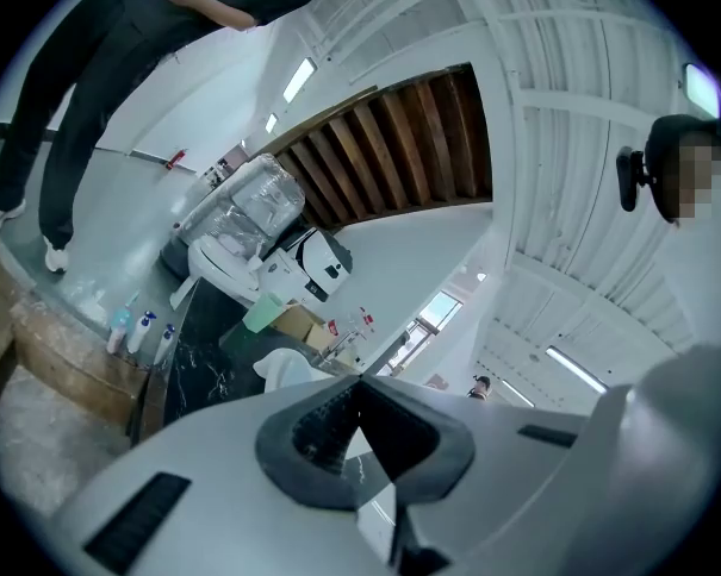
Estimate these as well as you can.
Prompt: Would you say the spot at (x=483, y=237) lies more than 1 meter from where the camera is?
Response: Yes

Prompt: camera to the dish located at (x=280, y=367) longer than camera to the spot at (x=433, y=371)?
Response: No

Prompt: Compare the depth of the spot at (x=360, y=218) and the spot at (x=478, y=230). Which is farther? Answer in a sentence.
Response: Comparing the spot at (x=478, y=230) and the spot at (x=360, y=218), the more distant object is the spot at (x=360, y=218).

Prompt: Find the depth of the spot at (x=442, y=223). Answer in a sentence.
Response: From the viewpoint of this photo, the spot at (x=442, y=223) is 1.75 meters away.

